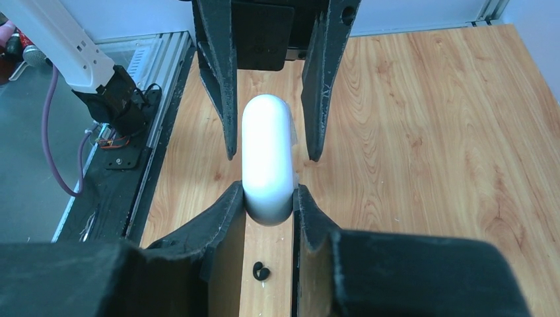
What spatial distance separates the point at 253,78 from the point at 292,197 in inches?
20.98

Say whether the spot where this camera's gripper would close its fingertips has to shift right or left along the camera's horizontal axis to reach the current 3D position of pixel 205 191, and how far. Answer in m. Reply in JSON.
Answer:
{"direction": "left", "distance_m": 0.121}

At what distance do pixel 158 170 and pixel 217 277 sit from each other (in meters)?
0.506

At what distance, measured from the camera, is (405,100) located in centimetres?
53.4

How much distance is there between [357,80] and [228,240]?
547 millimetres

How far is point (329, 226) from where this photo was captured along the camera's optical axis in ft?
0.286

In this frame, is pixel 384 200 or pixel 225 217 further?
pixel 384 200

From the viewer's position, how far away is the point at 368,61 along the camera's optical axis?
59.7 cm

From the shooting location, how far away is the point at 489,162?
1.471 feet

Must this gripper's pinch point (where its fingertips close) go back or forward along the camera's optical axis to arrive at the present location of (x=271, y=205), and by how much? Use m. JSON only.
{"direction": "back", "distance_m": 0.026}

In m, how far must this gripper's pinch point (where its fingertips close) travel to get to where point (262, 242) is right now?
0.311

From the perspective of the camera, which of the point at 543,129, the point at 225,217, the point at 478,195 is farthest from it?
the point at 543,129

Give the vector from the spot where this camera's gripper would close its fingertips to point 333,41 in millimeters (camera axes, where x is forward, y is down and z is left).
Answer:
(5, -81, -37)

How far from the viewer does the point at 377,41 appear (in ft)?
2.046

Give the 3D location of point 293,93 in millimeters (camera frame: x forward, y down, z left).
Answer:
(582, -130, -34)

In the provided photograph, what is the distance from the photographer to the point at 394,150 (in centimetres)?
48.3

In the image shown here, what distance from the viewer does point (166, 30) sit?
29.49 inches

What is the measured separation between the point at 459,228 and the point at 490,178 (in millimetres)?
102

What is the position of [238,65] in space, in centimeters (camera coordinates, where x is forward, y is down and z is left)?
(19.9, -6.4, 2.7)

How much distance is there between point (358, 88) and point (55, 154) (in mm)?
644

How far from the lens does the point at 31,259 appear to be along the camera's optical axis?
0.033m

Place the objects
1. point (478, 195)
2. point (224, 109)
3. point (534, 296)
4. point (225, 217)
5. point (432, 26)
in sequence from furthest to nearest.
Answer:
point (432, 26)
point (478, 195)
point (534, 296)
point (224, 109)
point (225, 217)

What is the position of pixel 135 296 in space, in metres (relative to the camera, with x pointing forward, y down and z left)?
(0.043, 0.021, 0.022)

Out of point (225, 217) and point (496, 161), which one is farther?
point (496, 161)

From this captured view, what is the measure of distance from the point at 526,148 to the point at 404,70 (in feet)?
0.808

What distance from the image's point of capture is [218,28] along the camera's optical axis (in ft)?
0.472
